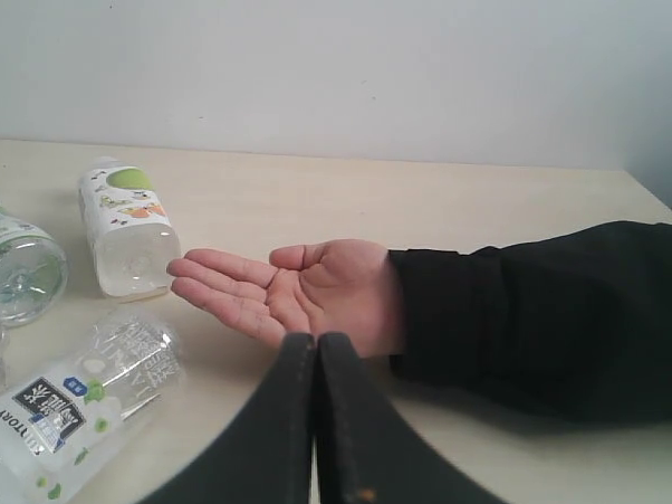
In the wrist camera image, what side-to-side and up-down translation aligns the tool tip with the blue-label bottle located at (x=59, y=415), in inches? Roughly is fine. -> 5 to the left, 4 down
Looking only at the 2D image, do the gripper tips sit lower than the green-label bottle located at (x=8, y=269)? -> Yes.
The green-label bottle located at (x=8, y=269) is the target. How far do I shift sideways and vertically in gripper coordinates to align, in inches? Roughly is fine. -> 8 to the left, 4 down
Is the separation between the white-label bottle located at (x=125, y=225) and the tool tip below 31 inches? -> Yes.
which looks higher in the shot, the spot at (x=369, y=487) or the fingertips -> The fingertips.
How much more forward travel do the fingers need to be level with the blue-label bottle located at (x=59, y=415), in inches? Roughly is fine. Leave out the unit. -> 5
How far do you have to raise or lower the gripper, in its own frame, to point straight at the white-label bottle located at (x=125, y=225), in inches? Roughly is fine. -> 3 down
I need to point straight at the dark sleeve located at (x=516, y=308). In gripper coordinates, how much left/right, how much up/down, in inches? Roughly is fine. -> 5 to the right, 3 down
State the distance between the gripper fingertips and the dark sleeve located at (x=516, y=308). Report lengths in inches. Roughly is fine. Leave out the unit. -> 9
